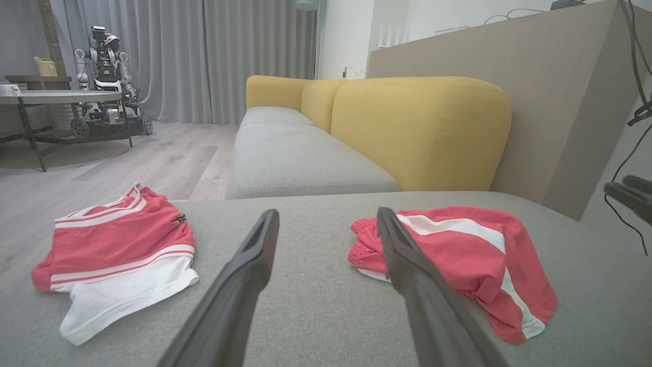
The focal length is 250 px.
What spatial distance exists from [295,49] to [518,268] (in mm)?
3753

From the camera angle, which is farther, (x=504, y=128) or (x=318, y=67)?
(x=318, y=67)

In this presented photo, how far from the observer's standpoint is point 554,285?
347mm

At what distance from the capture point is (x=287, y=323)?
0.863ft

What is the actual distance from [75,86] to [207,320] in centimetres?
339.3

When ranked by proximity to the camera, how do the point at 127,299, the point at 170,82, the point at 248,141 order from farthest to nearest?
the point at 170,82 → the point at 248,141 → the point at 127,299

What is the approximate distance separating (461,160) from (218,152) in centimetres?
192.9

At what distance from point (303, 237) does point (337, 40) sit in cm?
262.3

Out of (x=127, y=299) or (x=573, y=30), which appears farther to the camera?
(x=573, y=30)

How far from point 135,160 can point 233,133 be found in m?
1.20

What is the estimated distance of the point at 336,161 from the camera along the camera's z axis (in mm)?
881

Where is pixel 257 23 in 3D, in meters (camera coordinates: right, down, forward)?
(-0.872, -2.025, 3.286)

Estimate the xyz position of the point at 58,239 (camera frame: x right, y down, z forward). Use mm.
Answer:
(-322, 78, 288)

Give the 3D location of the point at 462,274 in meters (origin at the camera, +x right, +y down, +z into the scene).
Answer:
(0.158, 0.113, 0.279)

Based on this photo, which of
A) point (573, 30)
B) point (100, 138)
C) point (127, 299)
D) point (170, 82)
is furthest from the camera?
point (170, 82)

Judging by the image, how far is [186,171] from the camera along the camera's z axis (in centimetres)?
170.3

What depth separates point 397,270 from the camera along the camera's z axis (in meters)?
0.08

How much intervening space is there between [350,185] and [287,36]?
333.5 centimetres

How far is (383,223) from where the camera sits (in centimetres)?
9.4

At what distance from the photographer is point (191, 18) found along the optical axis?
10.110 feet

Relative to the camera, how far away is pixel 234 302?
0.06 m

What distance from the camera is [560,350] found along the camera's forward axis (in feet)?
0.88

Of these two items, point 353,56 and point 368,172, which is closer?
point 368,172
